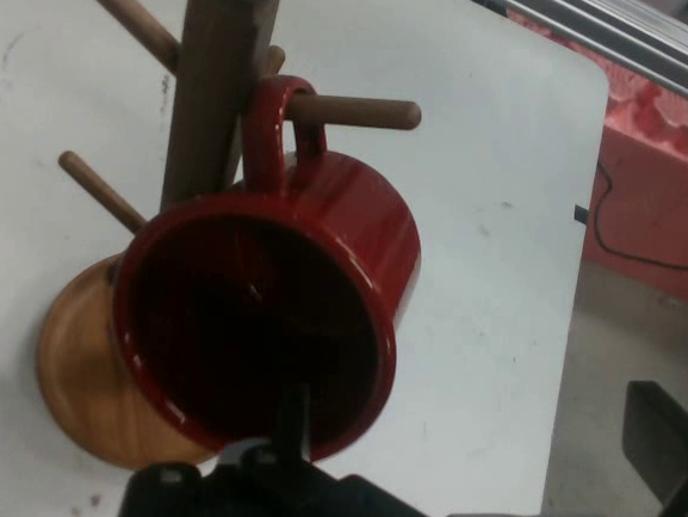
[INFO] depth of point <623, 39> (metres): 0.952
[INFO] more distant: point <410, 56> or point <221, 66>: point <410, 56>
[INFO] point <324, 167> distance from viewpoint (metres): 0.272
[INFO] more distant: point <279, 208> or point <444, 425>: point <444, 425>
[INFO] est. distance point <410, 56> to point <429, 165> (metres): 0.126
